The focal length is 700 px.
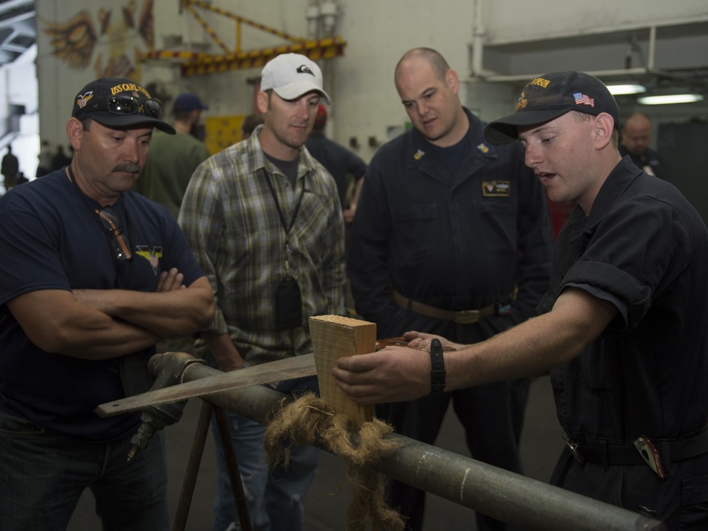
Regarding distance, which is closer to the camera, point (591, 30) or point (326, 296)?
point (326, 296)

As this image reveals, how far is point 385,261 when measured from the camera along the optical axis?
10.4 ft

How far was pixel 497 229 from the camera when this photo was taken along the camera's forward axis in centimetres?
293

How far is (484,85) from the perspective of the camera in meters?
8.65

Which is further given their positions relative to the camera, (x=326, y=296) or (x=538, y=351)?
(x=326, y=296)

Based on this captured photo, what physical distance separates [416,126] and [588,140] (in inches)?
54.6

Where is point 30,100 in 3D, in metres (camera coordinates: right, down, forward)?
(-12.12, -6.16, 26.17)

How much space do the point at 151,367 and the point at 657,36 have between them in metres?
7.44

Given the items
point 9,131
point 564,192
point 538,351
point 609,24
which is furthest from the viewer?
point 9,131

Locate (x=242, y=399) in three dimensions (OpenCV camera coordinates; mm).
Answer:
(-251, 303, 1574)

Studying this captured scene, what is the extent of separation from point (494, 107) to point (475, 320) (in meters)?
6.45

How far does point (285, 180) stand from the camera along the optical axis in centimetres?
295

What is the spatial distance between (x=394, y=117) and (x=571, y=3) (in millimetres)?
2548

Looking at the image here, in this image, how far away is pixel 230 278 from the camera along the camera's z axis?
293 cm

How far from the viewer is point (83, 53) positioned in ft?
47.4

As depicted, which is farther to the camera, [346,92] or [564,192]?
[346,92]

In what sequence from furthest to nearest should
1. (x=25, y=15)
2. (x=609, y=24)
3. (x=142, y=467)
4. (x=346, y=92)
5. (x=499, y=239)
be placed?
(x=25, y=15)
(x=346, y=92)
(x=609, y=24)
(x=499, y=239)
(x=142, y=467)

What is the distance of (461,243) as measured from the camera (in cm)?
287

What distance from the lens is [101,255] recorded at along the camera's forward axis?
6.94ft

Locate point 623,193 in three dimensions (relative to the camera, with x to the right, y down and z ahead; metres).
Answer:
(0.65, -0.17, 1.69)

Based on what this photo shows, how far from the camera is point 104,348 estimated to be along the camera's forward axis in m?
2.06

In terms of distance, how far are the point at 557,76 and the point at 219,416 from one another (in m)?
1.27

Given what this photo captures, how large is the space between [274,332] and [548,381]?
12.0 feet
